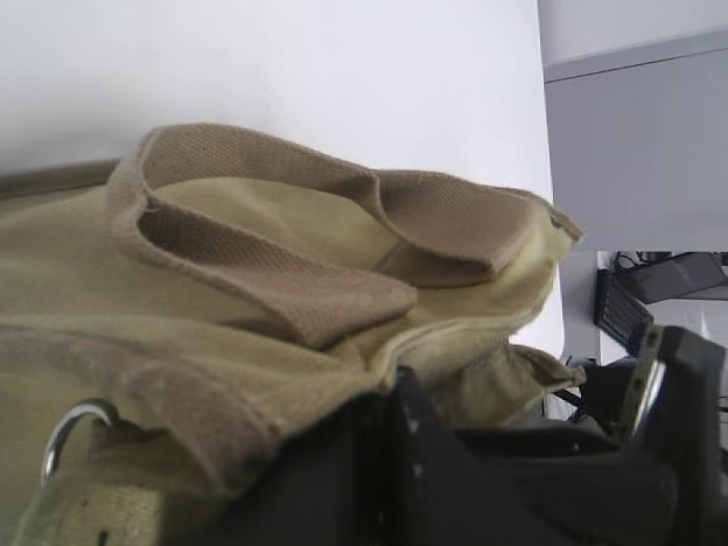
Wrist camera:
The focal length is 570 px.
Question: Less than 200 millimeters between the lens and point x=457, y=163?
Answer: No

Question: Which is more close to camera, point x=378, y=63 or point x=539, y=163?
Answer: point x=378, y=63

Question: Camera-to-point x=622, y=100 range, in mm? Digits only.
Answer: 1162

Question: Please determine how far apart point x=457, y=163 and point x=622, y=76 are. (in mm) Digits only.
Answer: 817

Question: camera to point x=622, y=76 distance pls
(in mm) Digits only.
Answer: 1155

